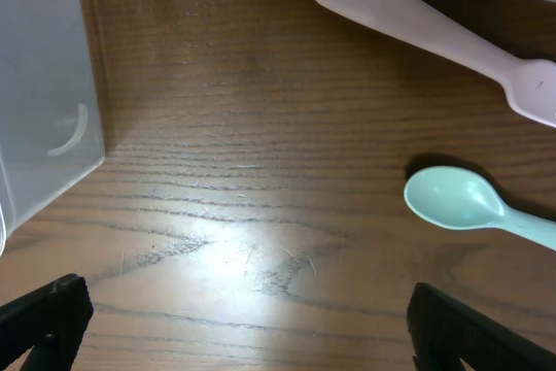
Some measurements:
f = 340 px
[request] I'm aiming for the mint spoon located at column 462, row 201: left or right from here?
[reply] right
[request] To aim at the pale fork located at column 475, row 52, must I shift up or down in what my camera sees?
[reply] up
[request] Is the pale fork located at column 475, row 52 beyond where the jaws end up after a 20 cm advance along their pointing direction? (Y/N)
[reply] N
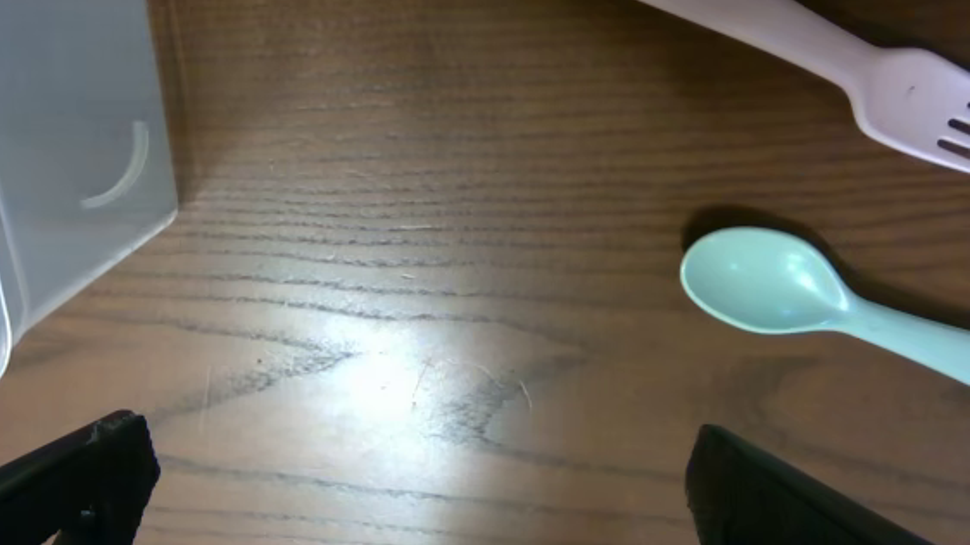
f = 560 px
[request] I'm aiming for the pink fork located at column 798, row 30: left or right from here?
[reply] right
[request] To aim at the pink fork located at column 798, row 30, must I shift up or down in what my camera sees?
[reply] up
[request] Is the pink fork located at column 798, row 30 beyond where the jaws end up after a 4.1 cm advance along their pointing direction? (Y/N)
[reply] Y
